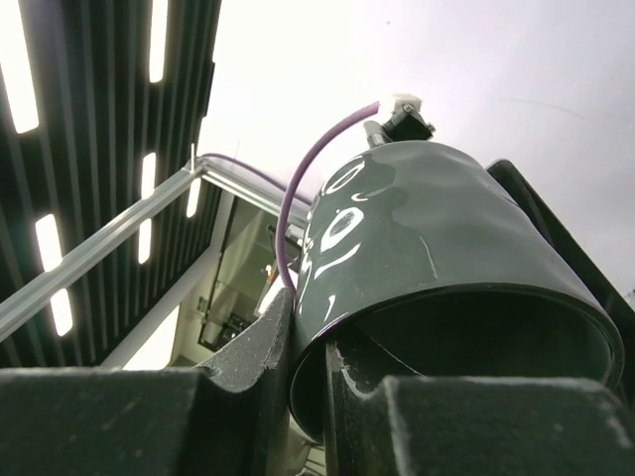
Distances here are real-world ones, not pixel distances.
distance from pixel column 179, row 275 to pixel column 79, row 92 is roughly 97.5 in
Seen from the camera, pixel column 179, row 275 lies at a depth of 163.8 in.
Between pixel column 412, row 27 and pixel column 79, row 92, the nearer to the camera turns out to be pixel column 412, row 27.
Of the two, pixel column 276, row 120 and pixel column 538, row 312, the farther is pixel column 276, row 120.
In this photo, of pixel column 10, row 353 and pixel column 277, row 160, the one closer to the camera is pixel column 277, row 160.
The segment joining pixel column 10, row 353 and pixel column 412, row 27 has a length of 116.2 in.
